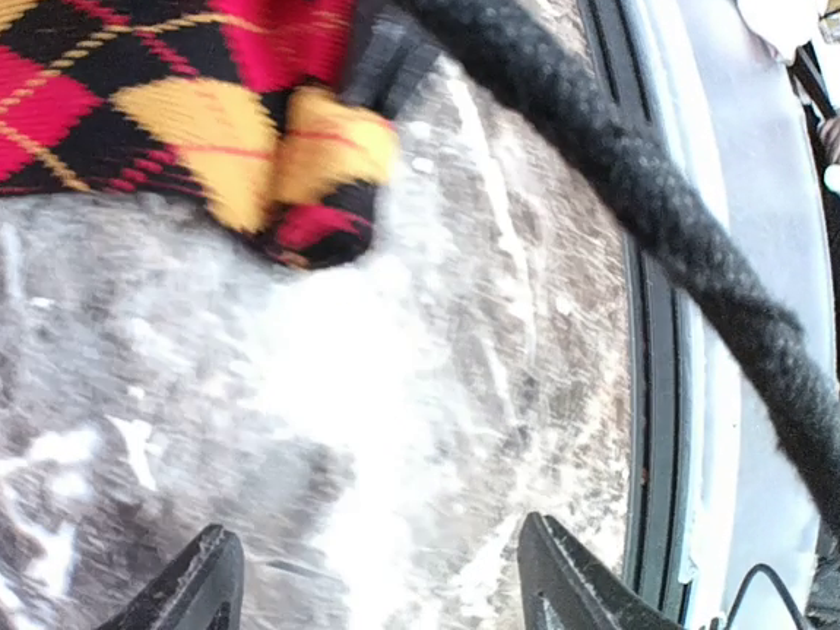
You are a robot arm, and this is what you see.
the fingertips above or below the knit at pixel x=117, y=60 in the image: below
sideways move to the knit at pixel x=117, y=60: 59 mm to the left
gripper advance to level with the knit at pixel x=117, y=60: 43 mm
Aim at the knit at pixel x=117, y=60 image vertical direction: up
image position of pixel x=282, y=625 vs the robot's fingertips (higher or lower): lower
